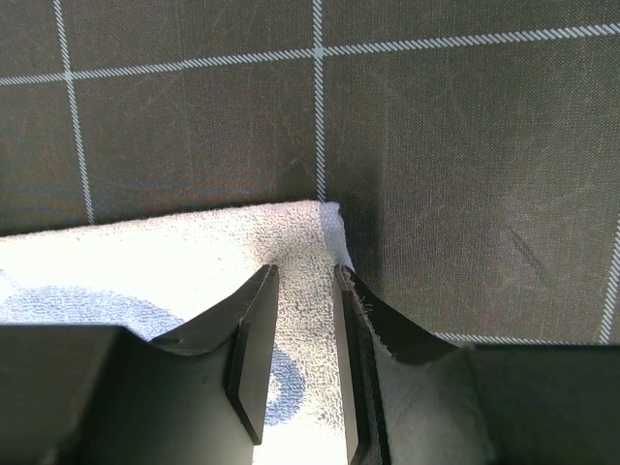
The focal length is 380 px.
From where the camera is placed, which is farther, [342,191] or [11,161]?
[11,161]

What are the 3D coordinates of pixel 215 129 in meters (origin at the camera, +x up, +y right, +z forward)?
(0.041, -0.038, 0.151)

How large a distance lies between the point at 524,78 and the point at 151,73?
13.8 cm

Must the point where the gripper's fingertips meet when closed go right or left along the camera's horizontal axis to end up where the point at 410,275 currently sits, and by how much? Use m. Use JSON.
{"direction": "right", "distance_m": 0.041}

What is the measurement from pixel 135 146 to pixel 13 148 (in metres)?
0.07

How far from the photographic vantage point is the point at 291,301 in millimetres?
156

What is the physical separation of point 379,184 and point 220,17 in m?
0.09

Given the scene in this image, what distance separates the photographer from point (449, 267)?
143mm

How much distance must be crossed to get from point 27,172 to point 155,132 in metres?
0.07

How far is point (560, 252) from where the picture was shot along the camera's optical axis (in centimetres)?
13.4

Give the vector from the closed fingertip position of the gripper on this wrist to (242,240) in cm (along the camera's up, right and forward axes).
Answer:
(1.4, -2.5, 0.6)

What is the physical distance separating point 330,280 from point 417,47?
0.09m

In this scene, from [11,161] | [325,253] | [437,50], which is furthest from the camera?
[11,161]

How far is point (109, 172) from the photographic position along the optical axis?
6.54 inches

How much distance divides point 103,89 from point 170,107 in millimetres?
32

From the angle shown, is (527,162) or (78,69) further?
(78,69)

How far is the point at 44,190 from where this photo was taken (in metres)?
0.18

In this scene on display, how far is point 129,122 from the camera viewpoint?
0.520 feet

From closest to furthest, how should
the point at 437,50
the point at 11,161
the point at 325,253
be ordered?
the point at 437,50 < the point at 325,253 < the point at 11,161

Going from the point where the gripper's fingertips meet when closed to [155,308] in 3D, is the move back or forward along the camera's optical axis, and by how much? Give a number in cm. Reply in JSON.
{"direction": "forward", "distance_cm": 2.3}

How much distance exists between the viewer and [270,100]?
14.4 centimetres

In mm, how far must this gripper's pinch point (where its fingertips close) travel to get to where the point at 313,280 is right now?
5

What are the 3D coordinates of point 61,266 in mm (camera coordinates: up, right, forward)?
(-17, -118, 178)

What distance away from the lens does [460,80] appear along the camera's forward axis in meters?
0.13

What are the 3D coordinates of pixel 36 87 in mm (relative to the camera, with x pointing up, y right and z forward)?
(63, -121, 165)

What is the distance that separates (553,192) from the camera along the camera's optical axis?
0.426 feet

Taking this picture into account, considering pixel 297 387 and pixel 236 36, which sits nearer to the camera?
pixel 236 36
